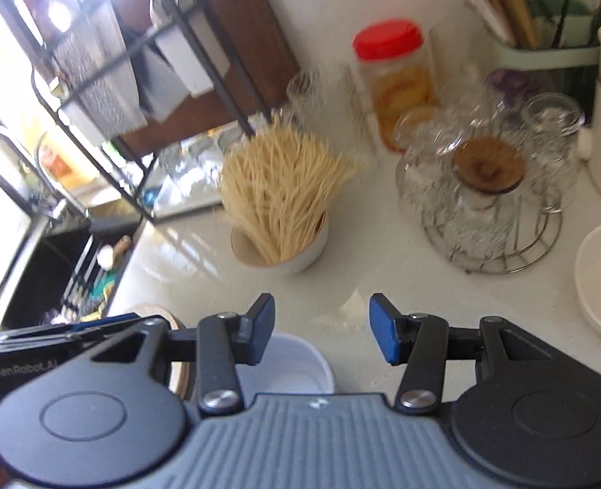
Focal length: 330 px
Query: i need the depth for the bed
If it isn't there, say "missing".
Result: missing
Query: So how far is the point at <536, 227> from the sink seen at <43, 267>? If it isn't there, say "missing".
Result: approx. 131.1 centimetres
